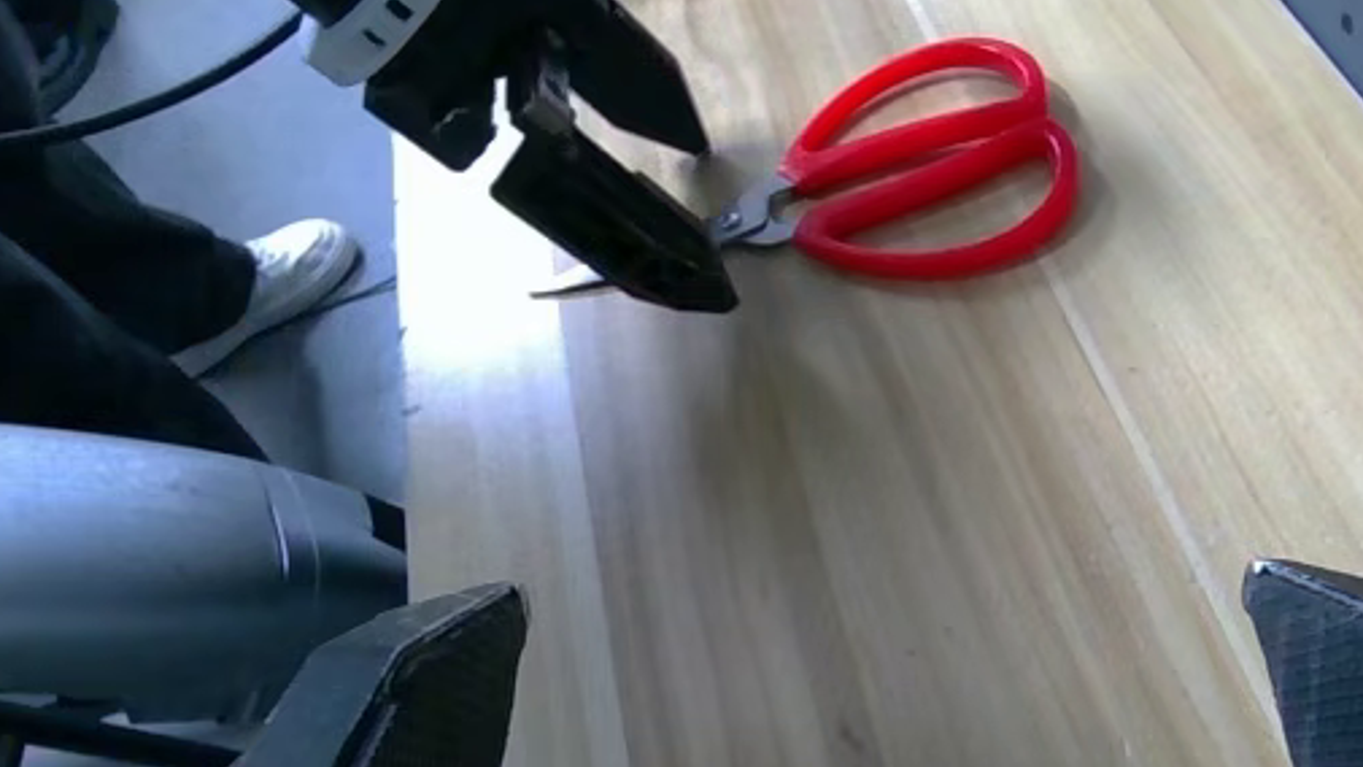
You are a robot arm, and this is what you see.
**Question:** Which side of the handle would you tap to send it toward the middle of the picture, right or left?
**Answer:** right

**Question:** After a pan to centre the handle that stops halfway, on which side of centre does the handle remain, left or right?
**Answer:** right

